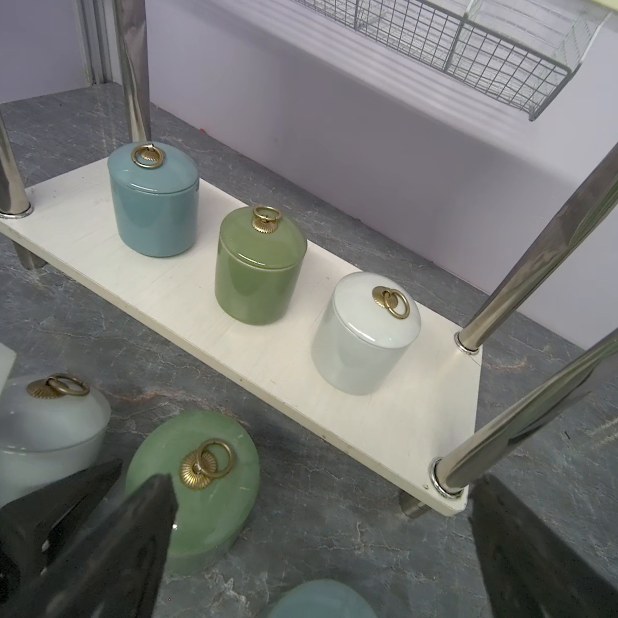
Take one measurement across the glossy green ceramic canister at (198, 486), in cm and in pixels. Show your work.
Physical size ≈ 8.0 cm
Edge pixels: (162, 424), (232, 543)
Size in the image = √((232 − 162)² + (543 − 424)²) = 138 px
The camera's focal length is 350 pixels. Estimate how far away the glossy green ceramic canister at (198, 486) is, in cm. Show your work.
Depth = focal length × physical size ÷ size in the image = 350 × 8.0 ÷ 138 = 20.3 cm
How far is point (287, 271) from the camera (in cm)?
28.9
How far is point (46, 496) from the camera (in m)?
0.18
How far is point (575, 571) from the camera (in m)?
0.06
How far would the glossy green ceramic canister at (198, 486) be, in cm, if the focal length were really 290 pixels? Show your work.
Depth = focal length × physical size ÷ size in the image = 290 × 8.0 ÷ 138 = 16.8 cm
